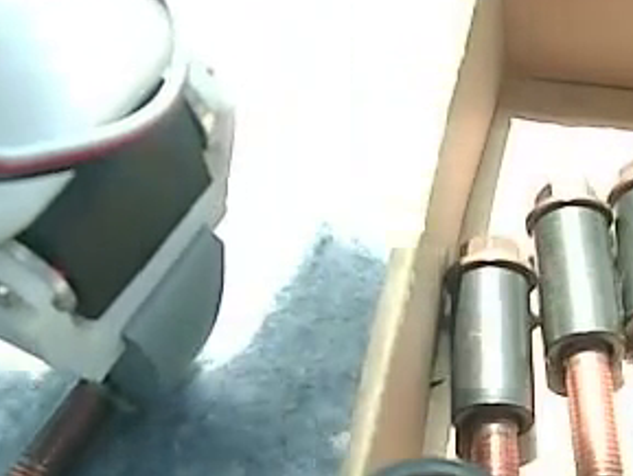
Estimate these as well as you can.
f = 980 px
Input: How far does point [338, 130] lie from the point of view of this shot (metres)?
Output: 0.269m
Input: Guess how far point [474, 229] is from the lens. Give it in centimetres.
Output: 24.1cm
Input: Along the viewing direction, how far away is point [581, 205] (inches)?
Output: 8.7in
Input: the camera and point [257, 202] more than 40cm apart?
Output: no
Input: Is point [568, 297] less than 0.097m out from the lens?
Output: no
